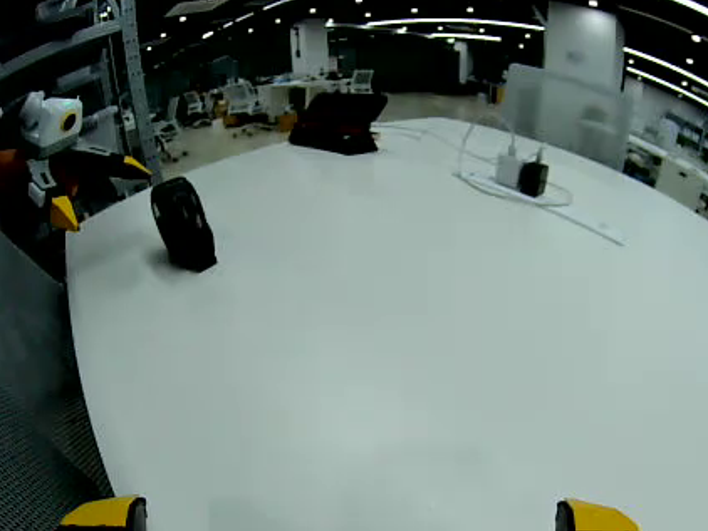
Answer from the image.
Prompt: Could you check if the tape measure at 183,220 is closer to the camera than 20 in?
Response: Yes.

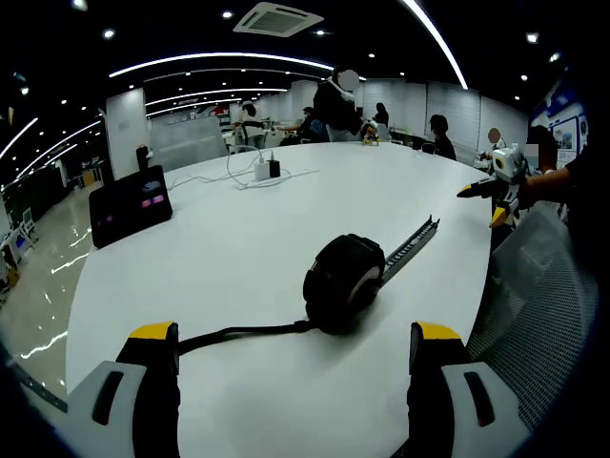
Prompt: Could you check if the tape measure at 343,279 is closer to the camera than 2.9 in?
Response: No.

